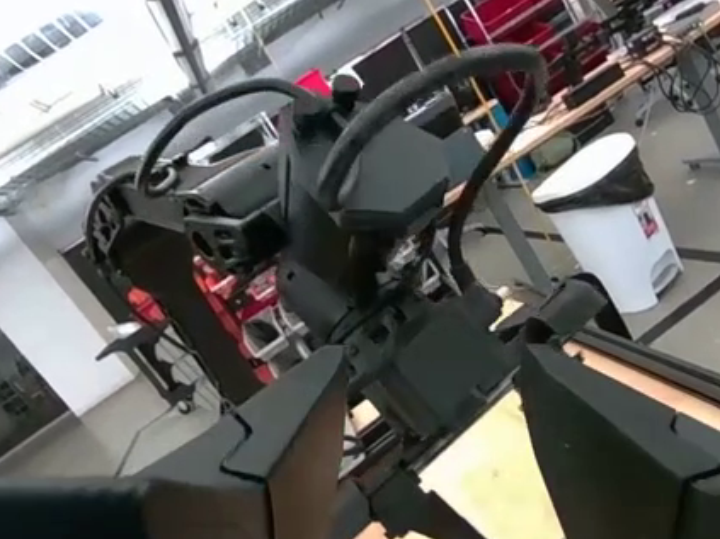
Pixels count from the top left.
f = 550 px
The distance from the camera to the spot at (227, 228) is 28.8 cm.
Measured from the camera, the spot at (669, 442) is 6.4 cm away.
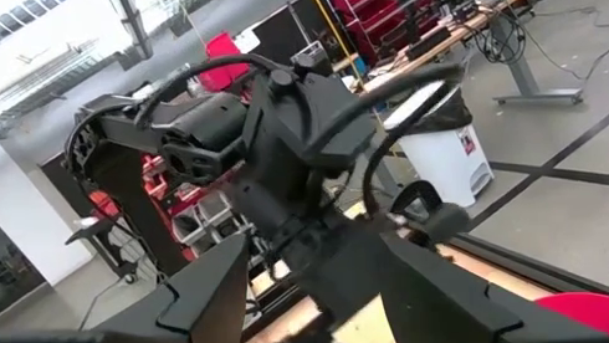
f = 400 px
The distance from the camera to the spot at (25, 8) is 338.6 cm.
Measured from the camera, the spot at (494, 286) is 7.6 cm away.
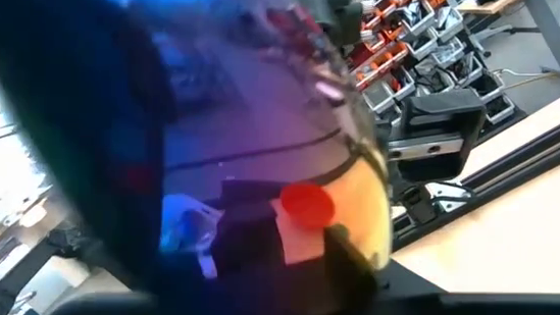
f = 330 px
The distance from the camera to the spot at (456, 21) is 191.1 cm.
Measured from the camera, the spot at (451, 74) is 201.8 cm away.
